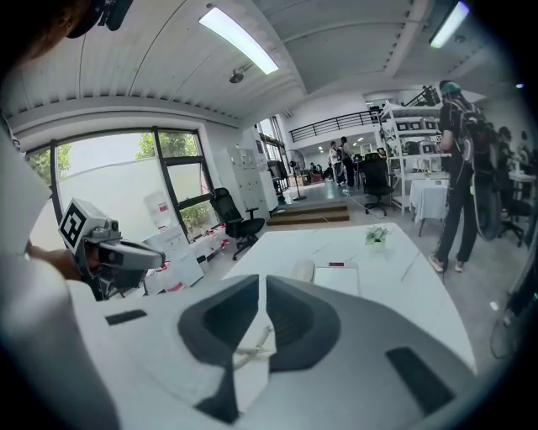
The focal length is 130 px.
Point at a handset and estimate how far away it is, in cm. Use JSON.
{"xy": [304, 270], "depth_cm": 28.7}
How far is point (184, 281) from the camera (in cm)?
138.7
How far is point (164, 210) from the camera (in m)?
1.381
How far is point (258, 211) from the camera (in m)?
2.797
